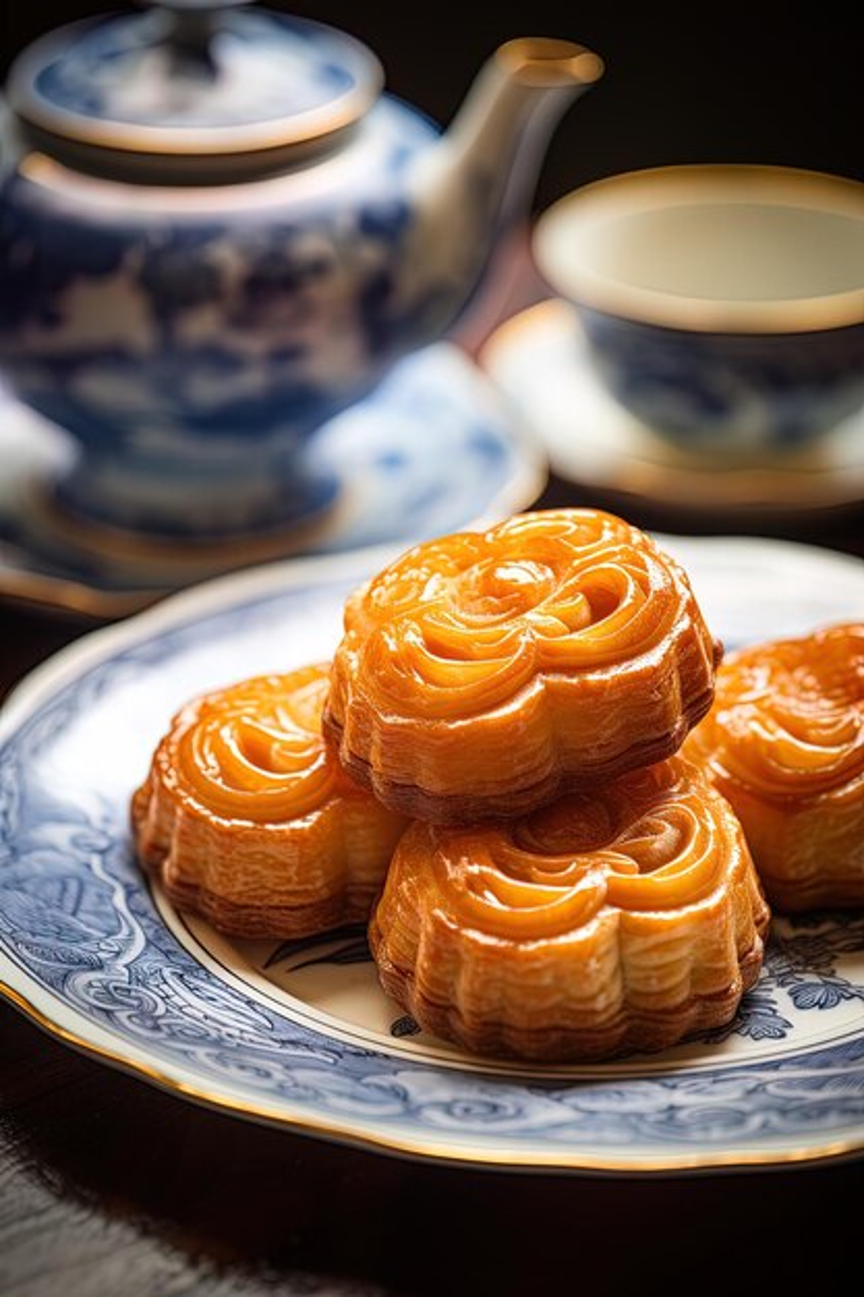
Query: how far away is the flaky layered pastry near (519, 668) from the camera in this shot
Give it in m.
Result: 0.514
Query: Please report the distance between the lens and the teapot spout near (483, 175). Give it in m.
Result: 0.700
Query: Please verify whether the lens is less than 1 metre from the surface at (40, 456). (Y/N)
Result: Y
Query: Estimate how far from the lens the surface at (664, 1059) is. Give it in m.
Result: 0.514
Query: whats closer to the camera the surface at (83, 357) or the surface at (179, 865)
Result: surface at (179, 865)
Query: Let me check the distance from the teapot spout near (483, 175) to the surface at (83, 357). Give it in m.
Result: 0.097
